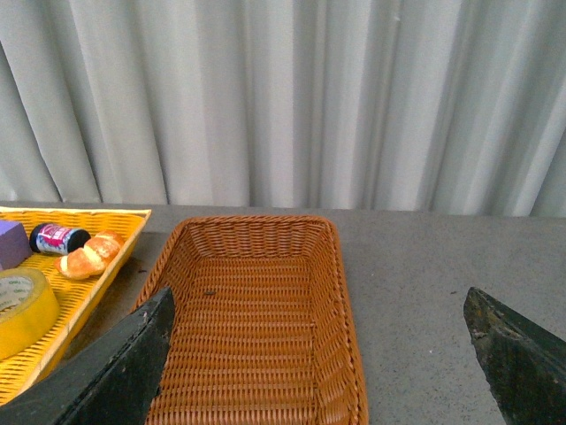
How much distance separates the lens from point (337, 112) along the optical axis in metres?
0.66

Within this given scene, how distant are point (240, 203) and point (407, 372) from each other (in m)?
0.47

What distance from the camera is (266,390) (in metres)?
0.36

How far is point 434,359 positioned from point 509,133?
0.46m

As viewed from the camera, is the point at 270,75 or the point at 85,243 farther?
the point at 270,75

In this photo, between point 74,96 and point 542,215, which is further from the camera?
point 542,215

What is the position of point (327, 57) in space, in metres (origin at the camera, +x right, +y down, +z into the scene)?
(0.078, -0.280, 0.618)

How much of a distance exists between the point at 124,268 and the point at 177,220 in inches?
6.27

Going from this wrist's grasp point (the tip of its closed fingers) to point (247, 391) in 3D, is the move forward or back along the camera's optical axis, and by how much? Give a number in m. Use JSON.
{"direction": "forward", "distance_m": 0.260}

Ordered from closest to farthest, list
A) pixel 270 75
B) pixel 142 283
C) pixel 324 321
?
pixel 324 321 → pixel 142 283 → pixel 270 75

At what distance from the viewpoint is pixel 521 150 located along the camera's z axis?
65.5 centimetres

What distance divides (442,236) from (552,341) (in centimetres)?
61.1

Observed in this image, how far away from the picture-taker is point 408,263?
22.36 inches

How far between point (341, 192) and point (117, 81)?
0.46 metres

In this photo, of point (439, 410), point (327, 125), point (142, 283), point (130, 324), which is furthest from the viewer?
point (327, 125)

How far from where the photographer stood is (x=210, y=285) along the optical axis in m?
0.50

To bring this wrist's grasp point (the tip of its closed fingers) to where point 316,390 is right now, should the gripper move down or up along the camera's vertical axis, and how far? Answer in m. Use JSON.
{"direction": "down", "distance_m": 0.157}

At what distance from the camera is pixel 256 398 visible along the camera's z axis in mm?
354

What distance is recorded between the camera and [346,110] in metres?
0.64

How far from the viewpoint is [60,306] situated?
1.555 feet

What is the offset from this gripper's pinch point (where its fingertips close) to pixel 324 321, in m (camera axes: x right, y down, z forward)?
(0.040, 0.102, 0.318)

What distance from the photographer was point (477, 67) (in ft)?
1.98

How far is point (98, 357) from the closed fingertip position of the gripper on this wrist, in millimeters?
55

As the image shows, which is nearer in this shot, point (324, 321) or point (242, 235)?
point (324, 321)

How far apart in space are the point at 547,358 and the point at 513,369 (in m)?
0.01

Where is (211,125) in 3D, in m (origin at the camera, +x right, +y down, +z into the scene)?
(-0.131, -0.167, 0.643)

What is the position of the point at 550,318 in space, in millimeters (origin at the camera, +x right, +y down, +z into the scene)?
(355, 135, 464)
